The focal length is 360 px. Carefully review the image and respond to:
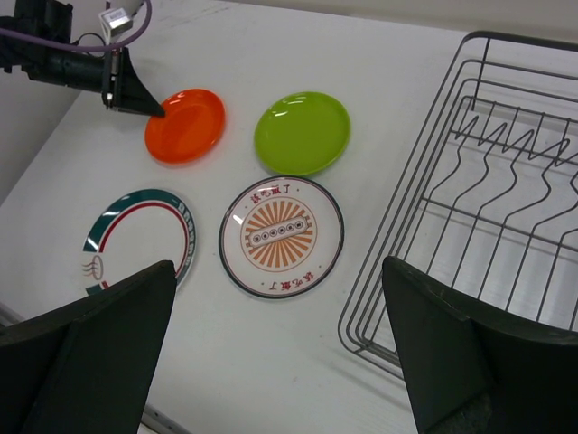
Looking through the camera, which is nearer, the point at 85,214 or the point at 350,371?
the point at 350,371

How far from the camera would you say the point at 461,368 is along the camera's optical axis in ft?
0.26

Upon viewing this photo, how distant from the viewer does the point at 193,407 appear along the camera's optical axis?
1.483 feet

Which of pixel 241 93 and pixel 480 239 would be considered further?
pixel 241 93

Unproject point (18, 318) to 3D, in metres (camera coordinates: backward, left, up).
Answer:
(-0.566, 0.437, -0.159)

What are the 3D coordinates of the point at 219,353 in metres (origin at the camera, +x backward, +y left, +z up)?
(-0.468, 0.093, -0.176)

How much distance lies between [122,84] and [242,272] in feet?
1.22

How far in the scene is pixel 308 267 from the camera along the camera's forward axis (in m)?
0.47

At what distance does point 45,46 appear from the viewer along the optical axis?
1.697 ft

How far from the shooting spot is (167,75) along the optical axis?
68.4 centimetres

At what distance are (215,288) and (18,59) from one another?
0.42 m

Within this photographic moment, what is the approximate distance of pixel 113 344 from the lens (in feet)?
0.32

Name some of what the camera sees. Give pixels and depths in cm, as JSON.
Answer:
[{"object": "dish rack", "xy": [408, 231], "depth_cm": 46.7}, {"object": "lime green plate", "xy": [302, 132], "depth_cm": 55.6}]

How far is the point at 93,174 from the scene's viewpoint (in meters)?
0.64

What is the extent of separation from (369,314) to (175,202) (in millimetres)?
334

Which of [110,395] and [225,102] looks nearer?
[110,395]

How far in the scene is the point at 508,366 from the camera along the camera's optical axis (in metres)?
0.06

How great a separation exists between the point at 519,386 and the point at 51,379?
89 mm
